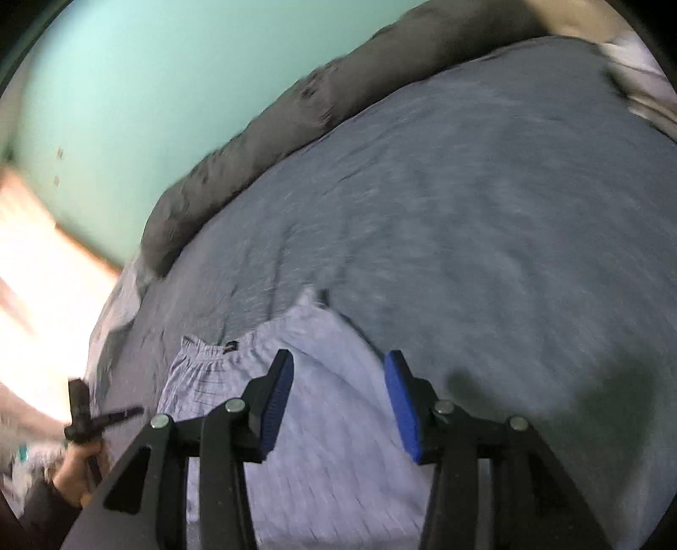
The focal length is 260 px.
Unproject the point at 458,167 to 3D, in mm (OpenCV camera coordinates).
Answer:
(136, -138, 249)

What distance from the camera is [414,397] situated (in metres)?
0.078

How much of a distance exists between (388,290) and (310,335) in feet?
0.264

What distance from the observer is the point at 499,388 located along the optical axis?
12.6 cm

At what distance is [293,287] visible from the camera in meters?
0.310

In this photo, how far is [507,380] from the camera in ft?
0.410

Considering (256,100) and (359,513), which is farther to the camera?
(256,100)

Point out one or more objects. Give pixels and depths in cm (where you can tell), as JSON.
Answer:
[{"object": "teal wall", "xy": [148, 85]}, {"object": "shorts", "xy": [330, 360], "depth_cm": 21.0}]

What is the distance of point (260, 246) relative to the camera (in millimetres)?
443

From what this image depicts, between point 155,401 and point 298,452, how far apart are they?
0.398 m

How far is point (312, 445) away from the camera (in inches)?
6.92

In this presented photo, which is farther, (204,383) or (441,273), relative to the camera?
(204,383)

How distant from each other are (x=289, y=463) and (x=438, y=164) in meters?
0.347

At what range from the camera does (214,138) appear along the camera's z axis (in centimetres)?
94.4

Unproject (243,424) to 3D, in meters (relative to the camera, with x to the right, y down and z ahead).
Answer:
(-0.028, 0.040, 0.067)

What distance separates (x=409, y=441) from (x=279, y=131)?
80.5 cm

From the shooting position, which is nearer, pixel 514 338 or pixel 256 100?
pixel 514 338

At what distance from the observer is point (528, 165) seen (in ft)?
0.612
